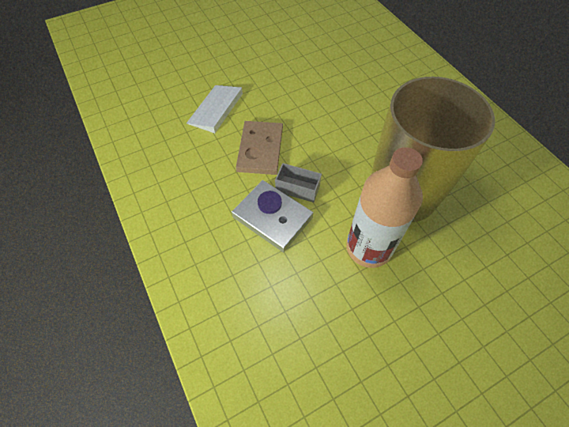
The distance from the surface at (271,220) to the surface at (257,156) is 12.9 centimeters.
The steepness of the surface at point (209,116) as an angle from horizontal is 15°.
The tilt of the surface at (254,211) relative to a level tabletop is 1°.
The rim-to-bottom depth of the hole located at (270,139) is 0.4 centimeters.
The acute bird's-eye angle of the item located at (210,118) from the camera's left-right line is 66°.
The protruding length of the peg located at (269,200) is 0.8 centimeters.
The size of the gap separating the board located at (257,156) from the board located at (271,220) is 2.4 centimeters.
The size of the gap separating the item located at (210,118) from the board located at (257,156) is 4.1 centimeters.
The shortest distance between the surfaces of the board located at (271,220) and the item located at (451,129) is 9.7 centimeters.
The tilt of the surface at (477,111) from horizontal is 90°.
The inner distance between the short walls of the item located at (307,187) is 6.1 centimeters.
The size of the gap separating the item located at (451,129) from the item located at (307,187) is 7.5 centimeters.
